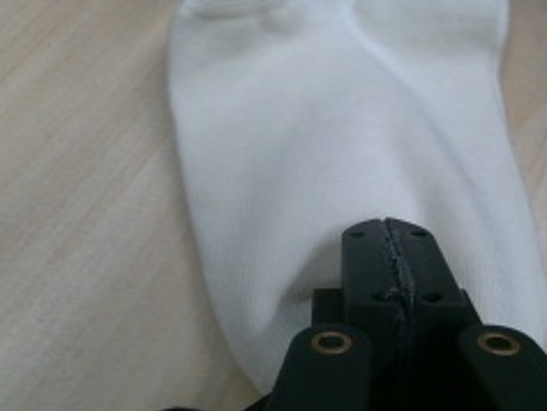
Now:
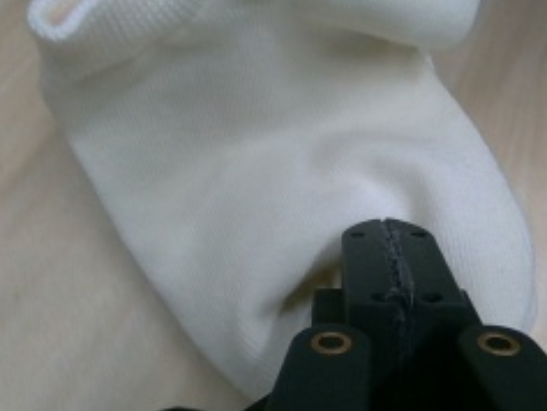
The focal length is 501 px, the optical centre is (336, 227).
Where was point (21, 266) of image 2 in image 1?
[49, 110]
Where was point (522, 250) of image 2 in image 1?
[496, 120]
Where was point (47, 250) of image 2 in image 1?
[72, 98]
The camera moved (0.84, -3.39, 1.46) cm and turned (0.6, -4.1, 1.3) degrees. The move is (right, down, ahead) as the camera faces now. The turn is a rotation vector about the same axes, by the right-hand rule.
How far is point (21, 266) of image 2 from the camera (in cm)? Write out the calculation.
Same point in image 1: (49, 110)
Lens distortion: small
Corrected for the turn = (49, 110) rotated by (-0.6, 4.1, -1.3) degrees = (93, 126)
Disparity in y = 126 - 266 = -140 px
Pixels from centre = 126 - 227 = -101 px
Depth = (focal length · move down - pixels from centre · move ahead) / disparity = (501 · (-3.39) - (-101) · 1.46) / (-140) = (-1698.39 - (-147.46)) / (-140) = -1550.93 / (-140) = 11.1 cm
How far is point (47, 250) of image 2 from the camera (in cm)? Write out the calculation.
Same point in image 1: (72, 98)
Lens distortion: small
Corrected for the turn = (72, 98) rotated by (-0.6, 4.1, -1.3) degrees = (114, 113)
Disparity in y = 113 - 250 = -137 px
Pixels from centre = 113 - 227 = -114 px
Depth = (focal length · move down - pixels from centre · move ahead) / disparity = (501 · (-3.39) - (-114) · 1.46) / (-137) = (-1698.39 - (-166.44)) / (-137) = -1531.95 / (-137) = 11.2 cm
